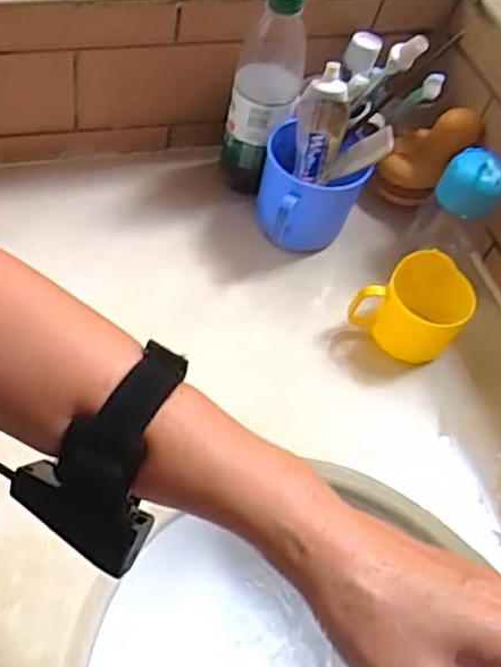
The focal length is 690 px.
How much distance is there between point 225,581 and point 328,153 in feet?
1.306

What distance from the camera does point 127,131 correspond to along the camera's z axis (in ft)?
2.331

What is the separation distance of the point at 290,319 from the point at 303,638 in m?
0.284

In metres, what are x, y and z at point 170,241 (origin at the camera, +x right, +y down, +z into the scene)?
(-0.083, -0.095, 0.696)

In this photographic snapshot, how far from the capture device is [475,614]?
0.998 ft

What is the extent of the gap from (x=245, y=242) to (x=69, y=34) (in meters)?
0.260

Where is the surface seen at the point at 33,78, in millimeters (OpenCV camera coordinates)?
(-208, -246, 629)

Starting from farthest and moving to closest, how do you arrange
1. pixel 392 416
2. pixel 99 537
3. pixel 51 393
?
pixel 392 416
pixel 99 537
pixel 51 393

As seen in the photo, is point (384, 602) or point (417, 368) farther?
point (417, 368)

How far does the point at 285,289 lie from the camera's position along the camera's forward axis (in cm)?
66.9

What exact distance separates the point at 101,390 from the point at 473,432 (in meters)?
0.420

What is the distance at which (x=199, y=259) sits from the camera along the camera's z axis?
2.258 feet

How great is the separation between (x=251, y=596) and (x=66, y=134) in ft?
1.592

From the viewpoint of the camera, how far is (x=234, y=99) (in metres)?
0.648

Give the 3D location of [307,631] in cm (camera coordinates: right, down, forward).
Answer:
(4.6, 26.3, 65.3)

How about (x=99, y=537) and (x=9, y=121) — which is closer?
(x=99, y=537)

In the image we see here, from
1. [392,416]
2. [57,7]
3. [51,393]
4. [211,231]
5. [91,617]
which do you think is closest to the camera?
[51,393]

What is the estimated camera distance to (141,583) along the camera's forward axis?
55.7cm

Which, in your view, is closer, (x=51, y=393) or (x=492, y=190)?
(x=51, y=393)

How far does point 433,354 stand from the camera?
0.639 metres

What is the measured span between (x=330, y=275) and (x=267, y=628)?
1.071 feet

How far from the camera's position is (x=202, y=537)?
0.616m

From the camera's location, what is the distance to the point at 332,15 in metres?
0.653
